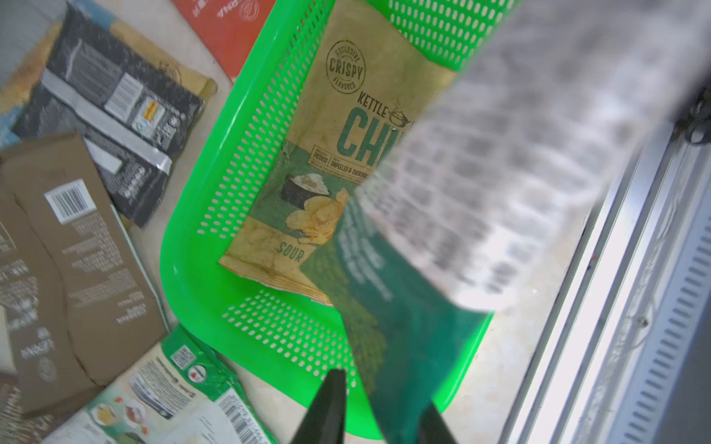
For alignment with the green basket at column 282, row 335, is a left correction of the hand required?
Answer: yes
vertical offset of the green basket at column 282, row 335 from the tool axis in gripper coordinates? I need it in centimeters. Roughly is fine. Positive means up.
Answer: -9
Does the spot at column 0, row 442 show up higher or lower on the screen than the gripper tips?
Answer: lower
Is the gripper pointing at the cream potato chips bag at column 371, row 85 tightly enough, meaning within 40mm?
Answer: no
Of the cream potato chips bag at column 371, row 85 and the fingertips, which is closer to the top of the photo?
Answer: the cream potato chips bag at column 371, row 85
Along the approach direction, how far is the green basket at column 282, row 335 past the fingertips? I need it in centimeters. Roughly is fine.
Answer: 10
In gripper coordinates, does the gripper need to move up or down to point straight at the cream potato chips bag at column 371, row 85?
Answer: up
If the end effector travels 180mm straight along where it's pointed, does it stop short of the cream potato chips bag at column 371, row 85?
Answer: yes
